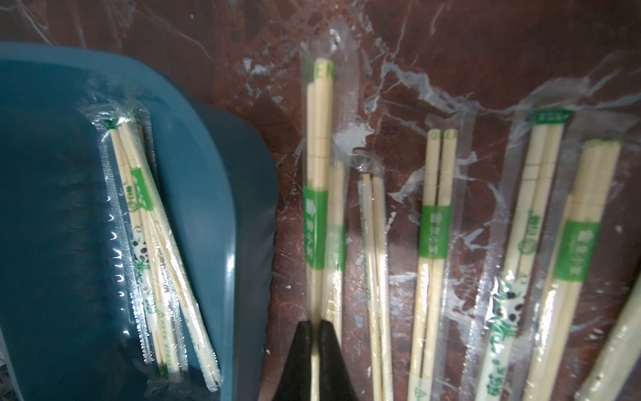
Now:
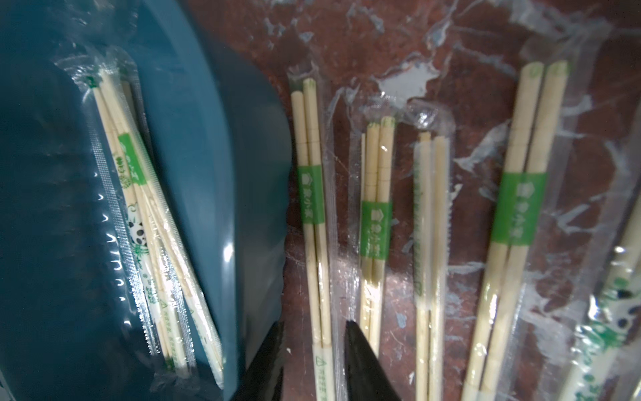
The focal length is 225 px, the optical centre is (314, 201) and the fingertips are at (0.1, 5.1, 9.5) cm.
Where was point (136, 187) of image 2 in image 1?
[142, 211]
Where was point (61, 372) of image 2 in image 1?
[61, 377]
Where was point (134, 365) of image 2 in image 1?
[129, 372]
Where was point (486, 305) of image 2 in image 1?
[420, 306]
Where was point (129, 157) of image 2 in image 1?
[138, 187]
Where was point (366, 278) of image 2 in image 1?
[329, 287]
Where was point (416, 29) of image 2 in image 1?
[356, 100]
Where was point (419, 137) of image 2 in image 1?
[362, 177]
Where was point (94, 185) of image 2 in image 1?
[105, 208]
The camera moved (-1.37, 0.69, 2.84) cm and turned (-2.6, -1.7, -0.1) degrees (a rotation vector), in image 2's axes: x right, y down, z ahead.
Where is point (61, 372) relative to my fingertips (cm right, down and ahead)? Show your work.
Match in image 1: (61, 377)
Lens distortion: small
Without the rotation = (61, 377) rotated by (2.6, 1.7, 0.1) degrees = (83, 356)
Disparity in x = 83 - 61 = 22 px
Pixels from centre = 83 - 314 = -231 px
Depth = (focal length × move right - pixels from centre × move ahead) / disparity = (225 × (-1.37) - (-231) × 2.84) / 22 = (-308.25 - (-656.04)) / 22 = 347.79 / 22 = 15.8 cm
Right of the camera ≈ -17.8 cm
Down from the camera ≈ 11.2 cm
Offset = (right, down, depth) - fingertips = (-17.8, 11.2, 15.8) - (0.1, 5.1, 9.5) = (-17.9, 6.1, 6.3) cm
Between the fingers? no
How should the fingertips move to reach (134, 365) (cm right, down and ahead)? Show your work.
Match in image 1: (129, 372)
Lens distortion: small, but non-square pixels can throw off triangulation
Depth by eye ≈ 17.8 cm
Right of the camera ≈ -14.2 cm
Down from the camera ≈ 12.1 cm
Offset = (right, down, depth) - fingertips = (-14.2, 12.1, 17.8) - (0.1, 5.1, 9.5) = (-14.3, 7.0, 8.3) cm
Between the fingers? no
